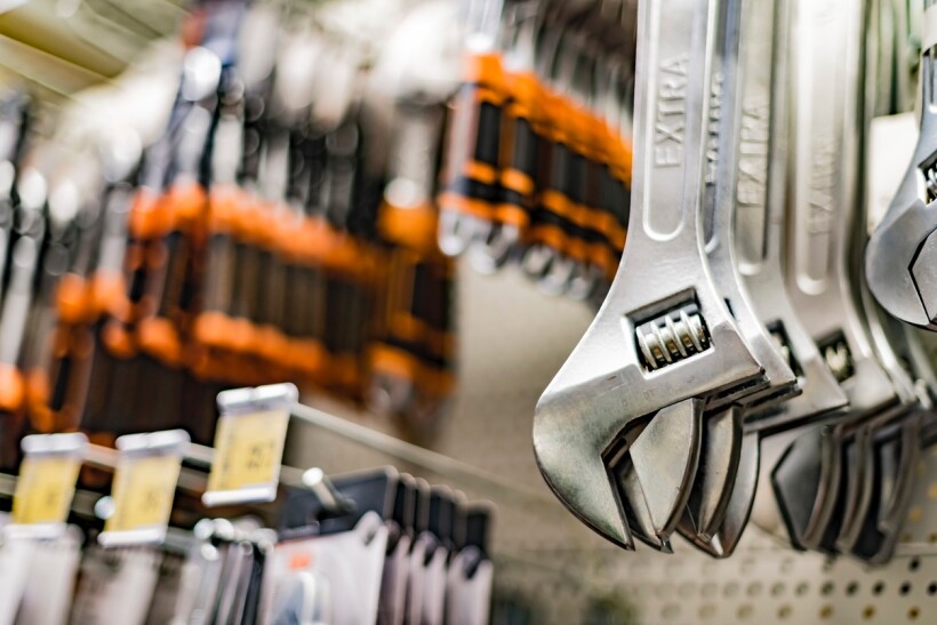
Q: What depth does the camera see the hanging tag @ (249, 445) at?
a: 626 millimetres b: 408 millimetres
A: a
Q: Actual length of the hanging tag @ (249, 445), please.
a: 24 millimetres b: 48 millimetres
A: b
